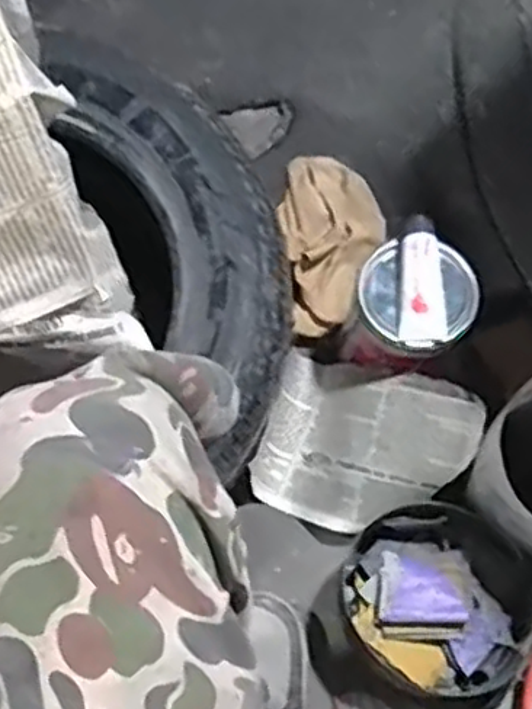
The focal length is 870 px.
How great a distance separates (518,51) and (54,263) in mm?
753

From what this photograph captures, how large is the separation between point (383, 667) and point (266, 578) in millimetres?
146

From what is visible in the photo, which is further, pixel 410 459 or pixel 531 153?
pixel 531 153

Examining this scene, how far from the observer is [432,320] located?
73.0 cm

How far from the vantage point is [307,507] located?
2.586 ft

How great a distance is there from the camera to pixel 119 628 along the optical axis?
33.4 cm

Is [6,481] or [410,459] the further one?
[410,459]

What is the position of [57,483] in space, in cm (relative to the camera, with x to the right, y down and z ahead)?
(-8.4, 5.2, 34.2)

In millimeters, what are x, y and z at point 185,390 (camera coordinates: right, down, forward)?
(-45, 20, 478)

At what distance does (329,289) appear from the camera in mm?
900

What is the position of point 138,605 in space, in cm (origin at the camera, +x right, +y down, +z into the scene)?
(-5.1, 10.1, 33.8)

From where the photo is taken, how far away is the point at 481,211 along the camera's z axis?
95.2 cm

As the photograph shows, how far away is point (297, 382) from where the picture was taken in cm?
84.4

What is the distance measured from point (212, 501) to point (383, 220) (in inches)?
24.01

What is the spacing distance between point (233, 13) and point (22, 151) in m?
0.703

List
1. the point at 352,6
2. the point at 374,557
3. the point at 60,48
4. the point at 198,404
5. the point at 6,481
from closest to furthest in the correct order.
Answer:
the point at 6,481 < the point at 198,404 < the point at 374,557 < the point at 60,48 < the point at 352,6

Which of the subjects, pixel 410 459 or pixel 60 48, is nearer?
pixel 410 459

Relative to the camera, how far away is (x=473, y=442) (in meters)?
0.736

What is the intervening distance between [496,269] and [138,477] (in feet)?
2.129

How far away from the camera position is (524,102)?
1009 millimetres

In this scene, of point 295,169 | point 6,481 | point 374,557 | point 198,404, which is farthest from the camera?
point 295,169

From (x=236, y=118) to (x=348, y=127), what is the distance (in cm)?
12.6

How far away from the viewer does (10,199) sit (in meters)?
0.454
